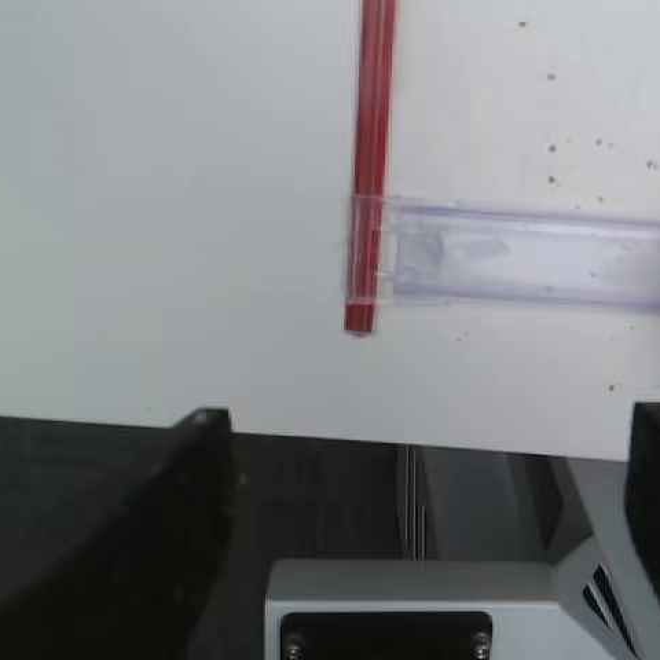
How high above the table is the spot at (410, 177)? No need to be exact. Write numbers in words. zero centimetres
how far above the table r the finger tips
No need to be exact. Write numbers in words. thirteen centimetres
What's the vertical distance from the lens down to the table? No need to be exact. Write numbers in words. twenty-three centimetres
